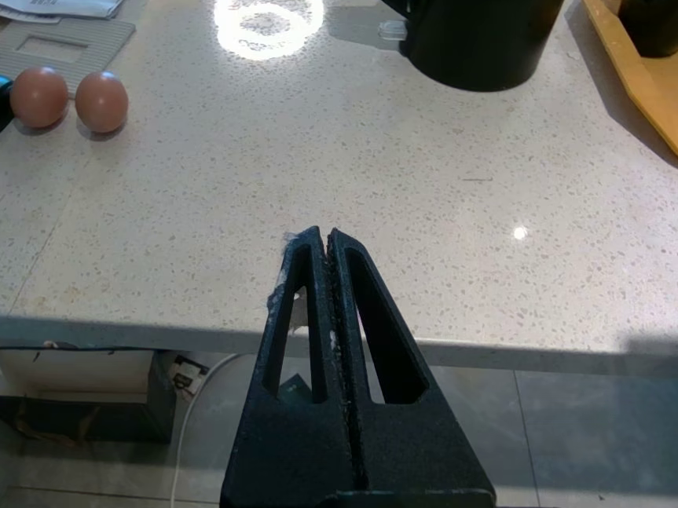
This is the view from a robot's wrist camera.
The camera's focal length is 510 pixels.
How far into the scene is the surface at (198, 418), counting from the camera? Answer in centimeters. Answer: It's 118.7 centimeters away.
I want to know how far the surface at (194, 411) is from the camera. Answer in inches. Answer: It's 47.0 inches away.
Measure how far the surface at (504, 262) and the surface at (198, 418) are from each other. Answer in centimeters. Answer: About 99.4 centimeters.
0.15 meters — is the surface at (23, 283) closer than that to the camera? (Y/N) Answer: N
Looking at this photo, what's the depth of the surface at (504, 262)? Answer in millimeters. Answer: Roughly 403 millimeters from the viewpoint.
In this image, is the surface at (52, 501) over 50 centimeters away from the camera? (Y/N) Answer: Y
